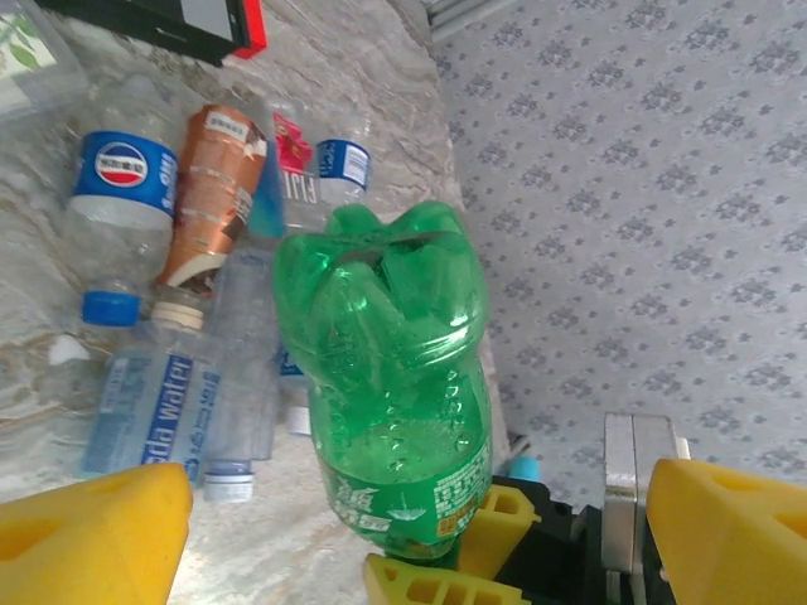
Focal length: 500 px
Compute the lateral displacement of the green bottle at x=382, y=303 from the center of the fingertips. left 0.008 m
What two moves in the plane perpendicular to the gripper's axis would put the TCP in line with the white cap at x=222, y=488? left 0.130 m and down 0.186 m
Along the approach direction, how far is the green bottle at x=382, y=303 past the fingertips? 0.040 m
